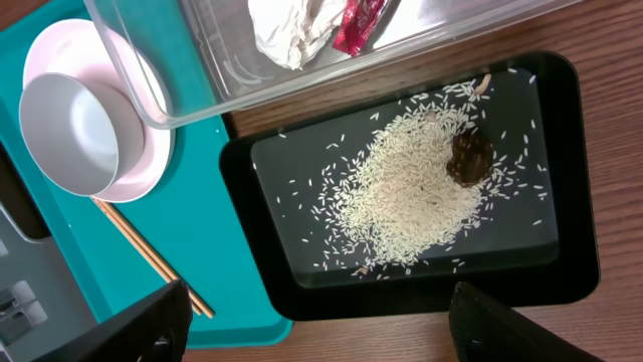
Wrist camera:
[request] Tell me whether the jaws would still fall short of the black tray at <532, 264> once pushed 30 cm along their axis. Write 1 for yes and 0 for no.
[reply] 0
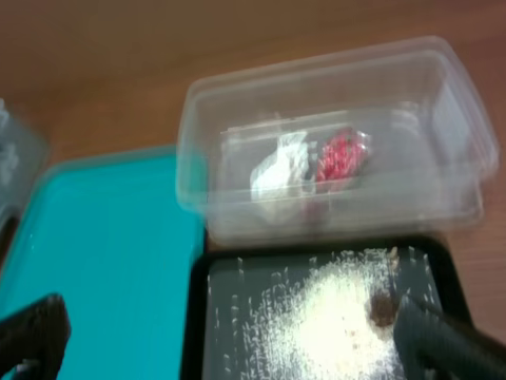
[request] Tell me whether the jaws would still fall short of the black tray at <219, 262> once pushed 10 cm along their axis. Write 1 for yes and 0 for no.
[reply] 1
